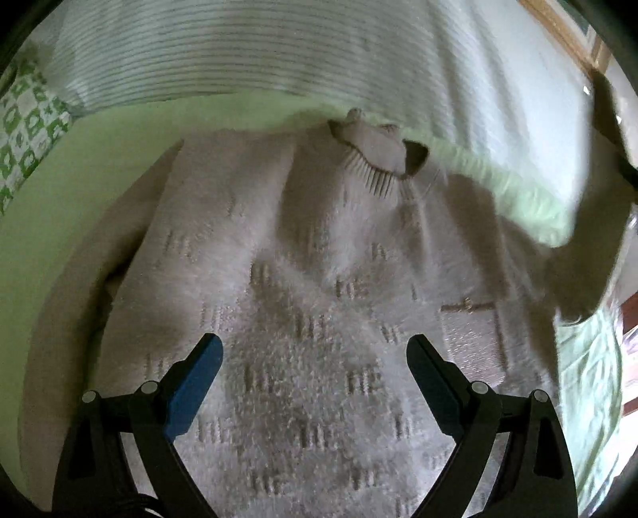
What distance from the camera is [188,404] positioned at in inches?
2.73

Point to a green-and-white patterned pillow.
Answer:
(22, 131)

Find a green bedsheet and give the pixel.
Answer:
[60, 224]

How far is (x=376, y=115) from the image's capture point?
0.261 m

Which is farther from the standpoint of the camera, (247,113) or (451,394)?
(247,113)

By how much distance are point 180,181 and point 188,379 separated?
0.499 ft

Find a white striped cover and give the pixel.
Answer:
[280,51]

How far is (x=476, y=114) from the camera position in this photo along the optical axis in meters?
0.242

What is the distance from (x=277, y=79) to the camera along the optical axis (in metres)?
0.219

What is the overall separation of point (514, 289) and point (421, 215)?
0.140 metres

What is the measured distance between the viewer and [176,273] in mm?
131

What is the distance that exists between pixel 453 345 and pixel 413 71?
0.295 metres

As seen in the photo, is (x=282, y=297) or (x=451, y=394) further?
(x=282, y=297)

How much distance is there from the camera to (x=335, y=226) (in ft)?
0.600

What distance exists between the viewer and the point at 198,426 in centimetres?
11.4

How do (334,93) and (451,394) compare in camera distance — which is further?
(334,93)

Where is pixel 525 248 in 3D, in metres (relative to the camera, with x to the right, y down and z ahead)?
(0.281, -0.026, 0.241)

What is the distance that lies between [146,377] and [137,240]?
112mm

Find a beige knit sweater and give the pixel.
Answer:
(303,287)

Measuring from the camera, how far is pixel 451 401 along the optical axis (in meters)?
0.063

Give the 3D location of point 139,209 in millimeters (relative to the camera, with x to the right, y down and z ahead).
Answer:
(-155, -52, 174)
